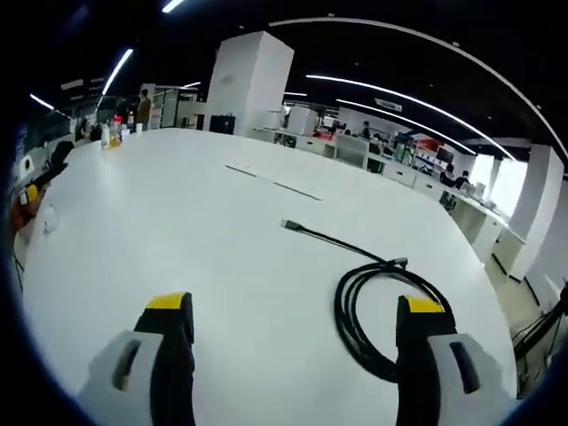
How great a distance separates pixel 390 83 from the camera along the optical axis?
3.166 metres

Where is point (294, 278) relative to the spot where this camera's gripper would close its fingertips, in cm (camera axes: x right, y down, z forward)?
(-1.1, 1.0, 6.1)

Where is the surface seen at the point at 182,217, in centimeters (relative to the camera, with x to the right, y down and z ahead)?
(-16.4, 0.3, 24.1)

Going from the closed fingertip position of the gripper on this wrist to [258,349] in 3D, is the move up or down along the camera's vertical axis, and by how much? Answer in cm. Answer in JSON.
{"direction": "down", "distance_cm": 4.5}

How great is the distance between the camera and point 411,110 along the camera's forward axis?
393.7 centimetres

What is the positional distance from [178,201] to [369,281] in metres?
0.316

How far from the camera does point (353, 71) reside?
10.565ft

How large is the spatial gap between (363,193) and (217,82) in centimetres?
354.4

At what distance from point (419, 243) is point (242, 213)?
13.18 inches

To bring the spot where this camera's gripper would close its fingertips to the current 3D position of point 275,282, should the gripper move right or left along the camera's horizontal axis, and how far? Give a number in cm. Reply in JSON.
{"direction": "left", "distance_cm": 2.9}

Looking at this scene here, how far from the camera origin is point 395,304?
17.0 cm

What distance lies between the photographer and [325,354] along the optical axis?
11.6cm

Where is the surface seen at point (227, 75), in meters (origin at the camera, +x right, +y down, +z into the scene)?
(-1.164, -2.477, 2.463)

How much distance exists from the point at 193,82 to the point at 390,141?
6.371 metres

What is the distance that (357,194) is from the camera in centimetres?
48.7

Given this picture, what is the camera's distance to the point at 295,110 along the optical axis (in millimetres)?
2308

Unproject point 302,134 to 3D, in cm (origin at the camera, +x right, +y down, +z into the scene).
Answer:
(11.8, -111.7, 239.1)

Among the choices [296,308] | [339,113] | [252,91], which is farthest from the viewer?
[339,113]

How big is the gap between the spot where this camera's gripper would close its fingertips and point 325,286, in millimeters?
65

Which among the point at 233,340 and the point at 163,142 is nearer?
the point at 233,340

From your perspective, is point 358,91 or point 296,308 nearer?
point 296,308

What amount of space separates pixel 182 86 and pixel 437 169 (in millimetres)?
7320

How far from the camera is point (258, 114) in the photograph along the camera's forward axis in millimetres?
2865

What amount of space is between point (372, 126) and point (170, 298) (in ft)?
19.518

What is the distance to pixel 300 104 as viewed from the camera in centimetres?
506.9

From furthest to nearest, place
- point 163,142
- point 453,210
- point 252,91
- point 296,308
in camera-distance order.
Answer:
point 252,91, point 453,210, point 163,142, point 296,308

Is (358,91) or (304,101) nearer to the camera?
(358,91)
